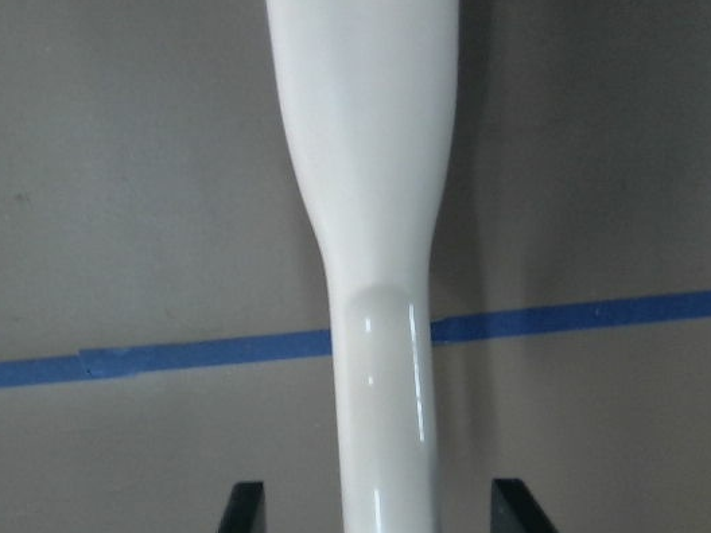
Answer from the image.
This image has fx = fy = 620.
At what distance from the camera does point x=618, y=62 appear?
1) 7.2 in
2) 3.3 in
1
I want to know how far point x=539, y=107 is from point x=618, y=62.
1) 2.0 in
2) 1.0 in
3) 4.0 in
2
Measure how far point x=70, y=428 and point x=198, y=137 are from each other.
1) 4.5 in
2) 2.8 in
1
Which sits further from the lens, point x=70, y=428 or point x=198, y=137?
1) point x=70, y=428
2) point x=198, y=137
1
